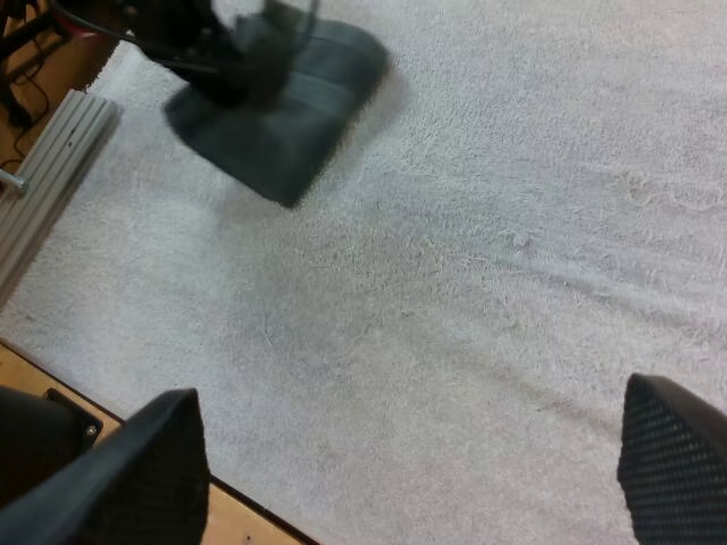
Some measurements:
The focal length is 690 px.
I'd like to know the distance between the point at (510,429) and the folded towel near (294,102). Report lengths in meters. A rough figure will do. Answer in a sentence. It's about 0.34 m.
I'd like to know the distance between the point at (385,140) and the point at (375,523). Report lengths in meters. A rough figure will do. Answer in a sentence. It's about 0.29 m.
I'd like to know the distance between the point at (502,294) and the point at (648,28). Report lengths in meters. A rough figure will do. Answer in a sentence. It's about 0.22 m.
